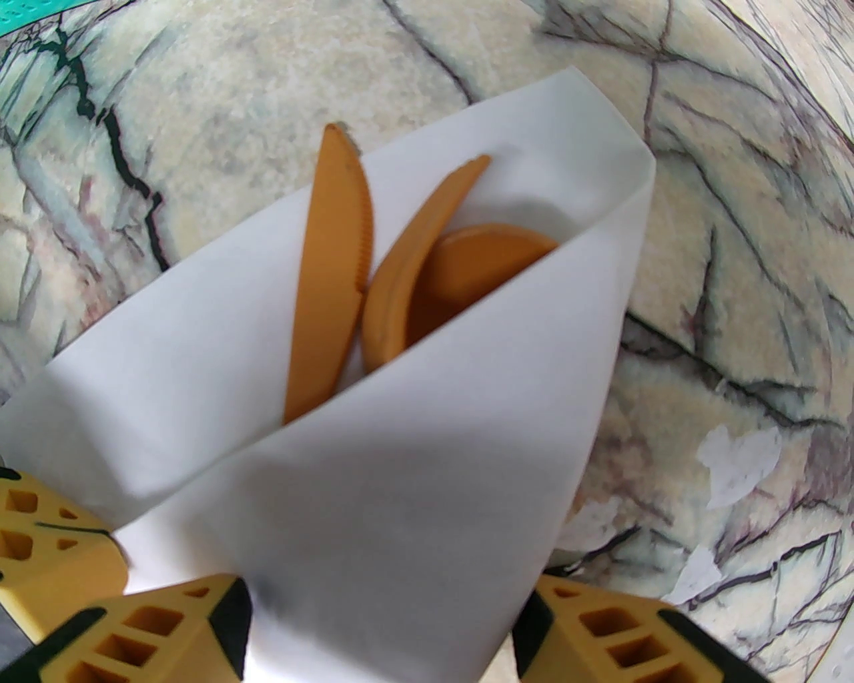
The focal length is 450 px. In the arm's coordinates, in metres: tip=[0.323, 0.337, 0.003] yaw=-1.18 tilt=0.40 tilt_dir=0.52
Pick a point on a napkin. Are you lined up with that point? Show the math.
Napkin: at (389, 527)
Where the gripper would land: (395, 568)
Gap right in the picture: about 0.000 m
Gap up in the picture: about 0.015 m
Picture right, in the arm's axes = (cos(yaw), sin(yaw)) = (cos(-1.18), sin(-1.18)) = (0.381, -0.925)
Picture up, in the arm's axes = (-sin(yaw), cos(yaw)) = (0.925, 0.381)
Move = gap right * picture right + gap up * picture up = 0.000 * (0.381, -0.925) + 0.015 * (0.925, 0.381) = (0.014, 0.006) m
Goal = tip + move = (0.323, 0.337) + (0.014, 0.006) = (0.337, 0.343) m
Length of the move = sqrt(0.014^2 + 0.006^2) = 0.015 m
Lined up (within 0.02 m)? 0.015 < 0.02, so yes
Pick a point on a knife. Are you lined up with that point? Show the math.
Knife: at (339, 231)
Where the gripper would land: (395, 568)
Gap right in the picture: about -0.011 m
Gap up in the picture: about 0.071 m
Picture right, in the arm's axes = (cos(yaw), sin(yaw)) = (cos(-1.18), sin(-1.18)) = (0.381, -0.925)
Picture up, in the arm's axes = (-sin(yaw), cos(yaw)) = (0.925, 0.381)
Move = gap right * picture right + gap up * picture up = -0.011 * (0.381, -0.925) + 0.071 * (0.925, 0.381) = (0.061, 0.037) m
Goal = tip + move = (0.323, 0.337) + (0.061, 0.037) = (0.384, 0.374) m
Length of the move = sqrt(0.061^2 + 0.037^2) = 0.071 m
Lined up (within 0.02 m)? 0.071 >= 0.02, so no
